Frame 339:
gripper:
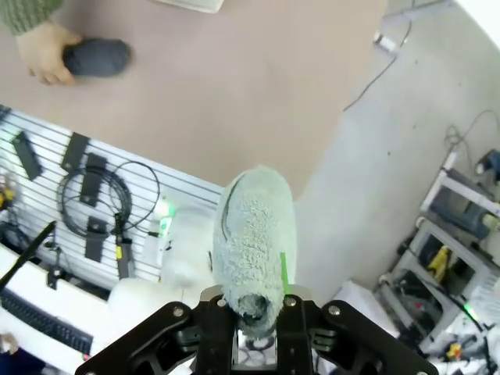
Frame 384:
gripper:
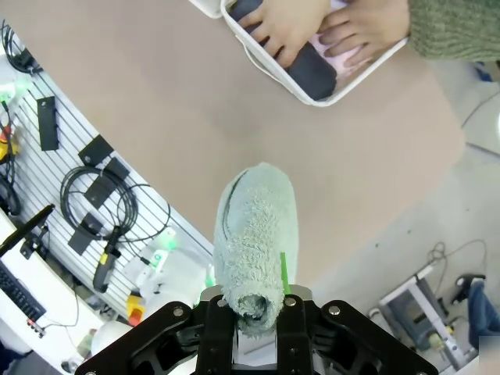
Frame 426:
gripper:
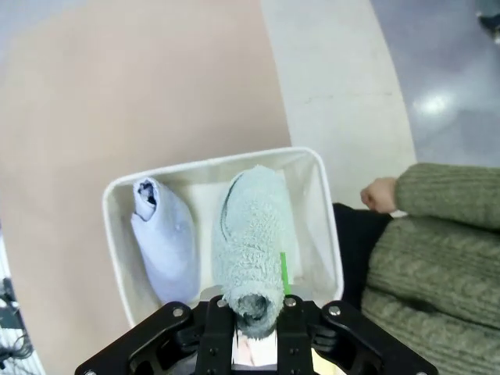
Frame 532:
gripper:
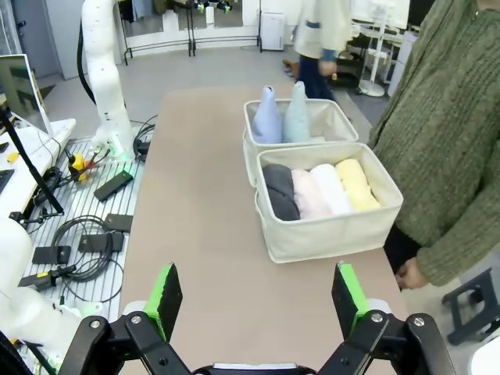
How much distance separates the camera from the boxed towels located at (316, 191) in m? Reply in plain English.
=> The camera's distance to the boxed towels located at (316, 191) comes out to 0.65 m.
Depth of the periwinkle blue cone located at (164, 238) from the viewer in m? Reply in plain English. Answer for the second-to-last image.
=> From the lens, the periwinkle blue cone located at (164, 238) is about 0.31 m away.
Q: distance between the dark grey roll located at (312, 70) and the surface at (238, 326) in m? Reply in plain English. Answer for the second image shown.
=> The vector from the dark grey roll located at (312, 70) to the surface at (238, 326) has a length of 0.41 m.
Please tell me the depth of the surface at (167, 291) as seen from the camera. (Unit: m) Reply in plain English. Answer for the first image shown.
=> The picture puts the surface at (167, 291) at a depth of 0.45 m.
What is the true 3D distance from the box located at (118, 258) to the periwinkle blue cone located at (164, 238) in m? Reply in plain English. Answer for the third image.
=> Between the box located at (118, 258) and the periwinkle blue cone located at (164, 238), the distance is 0.07 m.
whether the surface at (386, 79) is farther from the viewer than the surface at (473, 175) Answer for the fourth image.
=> yes
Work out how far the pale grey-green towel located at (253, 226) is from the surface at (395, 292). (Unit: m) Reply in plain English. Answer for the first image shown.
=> The distance from the pale grey-green towel located at (253, 226) to the surface at (395, 292) is 2.12 m.
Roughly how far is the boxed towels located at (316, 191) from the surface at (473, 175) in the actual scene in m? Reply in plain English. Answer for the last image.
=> As the crow flies, the boxed towels located at (316, 191) to the surface at (473, 175) is 0.35 m.
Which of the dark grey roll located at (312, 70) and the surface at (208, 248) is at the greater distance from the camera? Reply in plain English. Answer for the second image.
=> Of the two, the dark grey roll located at (312, 70) and the surface at (208, 248), the farther is the surface at (208, 248).
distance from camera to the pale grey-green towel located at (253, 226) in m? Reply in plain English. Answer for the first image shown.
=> From the lens, the pale grey-green towel located at (253, 226) is about 0.13 m away.
